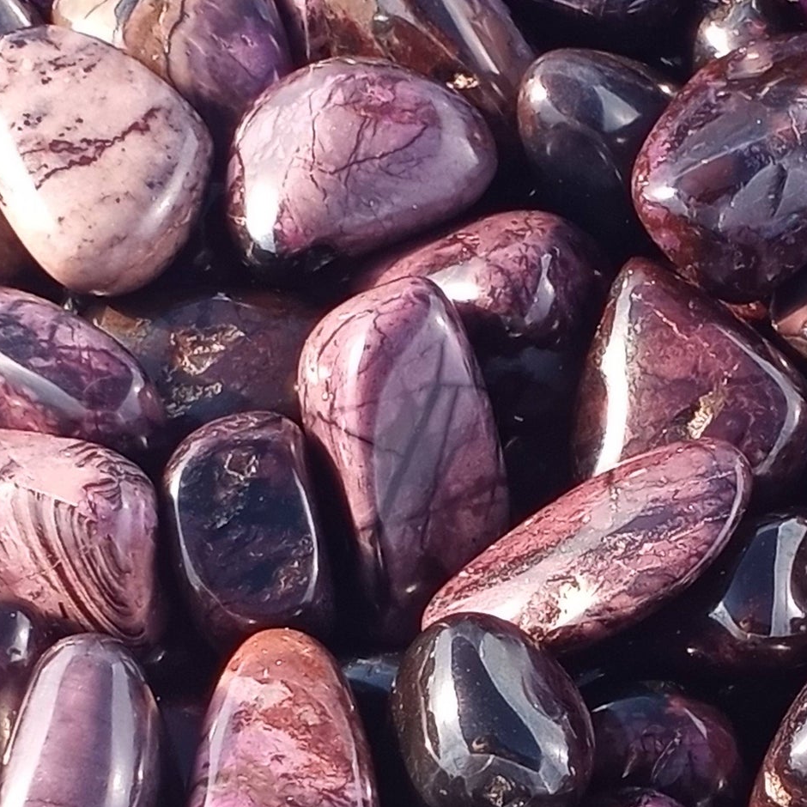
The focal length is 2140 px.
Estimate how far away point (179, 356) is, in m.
0.199
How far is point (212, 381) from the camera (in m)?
0.198
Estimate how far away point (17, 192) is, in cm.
19.6
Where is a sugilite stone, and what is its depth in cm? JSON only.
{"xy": [404, 443], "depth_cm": 18.6}
